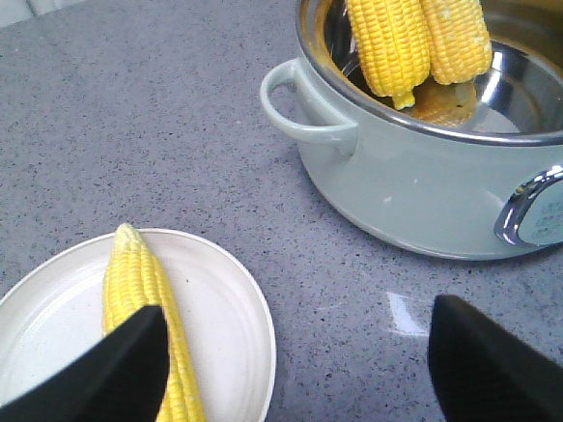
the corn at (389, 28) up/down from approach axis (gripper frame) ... up 0.07 metres
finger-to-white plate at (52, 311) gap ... 0.28 metres
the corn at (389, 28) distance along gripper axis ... 0.25 metres
